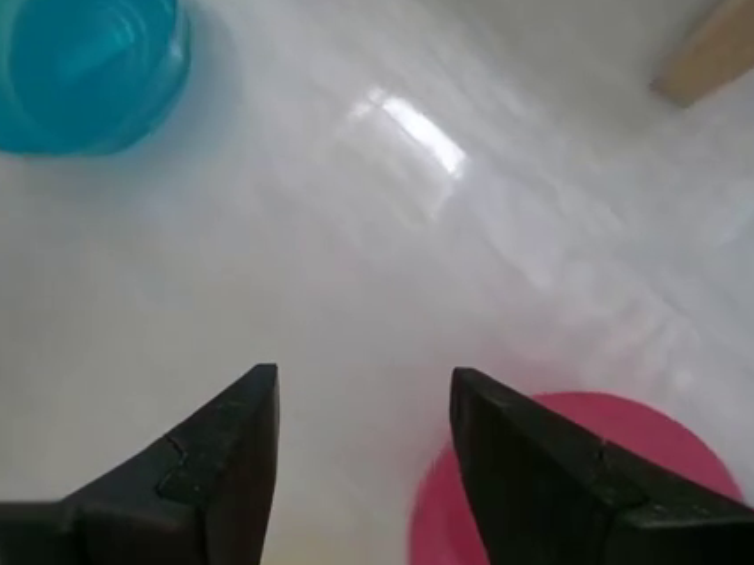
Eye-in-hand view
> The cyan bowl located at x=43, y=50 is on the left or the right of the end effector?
left
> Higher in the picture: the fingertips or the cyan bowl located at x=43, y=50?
the cyan bowl located at x=43, y=50
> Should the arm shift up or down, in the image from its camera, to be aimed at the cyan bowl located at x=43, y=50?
up
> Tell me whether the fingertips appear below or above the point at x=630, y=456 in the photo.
above
